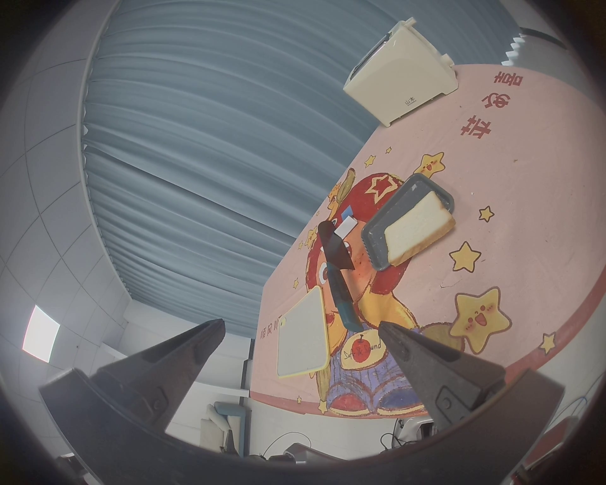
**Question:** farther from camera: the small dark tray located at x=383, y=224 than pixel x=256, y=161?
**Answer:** nope

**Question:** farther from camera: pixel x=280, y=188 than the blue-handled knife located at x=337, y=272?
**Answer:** yep

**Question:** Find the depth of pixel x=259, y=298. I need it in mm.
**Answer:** That's 2015 millimeters.

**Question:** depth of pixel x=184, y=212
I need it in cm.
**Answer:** I'd estimate 112.7 centimeters.

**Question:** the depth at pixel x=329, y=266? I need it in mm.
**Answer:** 279 millimeters.

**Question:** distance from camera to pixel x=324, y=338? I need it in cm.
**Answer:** About 29.7 centimeters from the camera.

